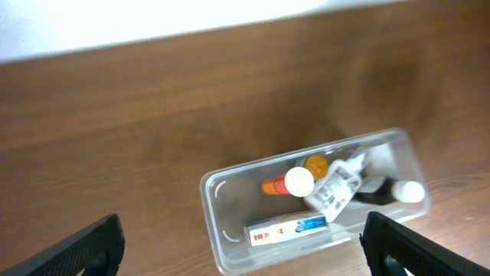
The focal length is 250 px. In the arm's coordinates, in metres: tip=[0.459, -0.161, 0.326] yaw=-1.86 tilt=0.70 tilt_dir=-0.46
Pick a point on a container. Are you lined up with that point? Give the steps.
Container: at (237, 205)
Going straight down, the gripper lands at: (214, 203)
Error right in the picture ≈ 0.038 m
Error up in the picture ≈ -0.003 m
Picture right, in the arm's axes = (cos(yaw), sin(yaw)) = (cos(-1.86), sin(-1.86)) = (-0.285, -0.958)
Picture up, in the arm's axes = (-sin(yaw), cos(yaw)) = (0.958, -0.285)
Move = error right × picture right + error up × picture up = 0.038 × (-0.285, -0.958) + (-0.003) × (0.958, -0.285) = (-0.014, -0.036) m
Target = tip + move = (0.459, -0.161) + (-0.014, -0.036) = (0.445, -0.197) m
Distance to move = √((-0.014)² + (-0.036)²) = 0.039 m
Lined up (within 0.02 m)? 0.039 ≥ 0.02, so no
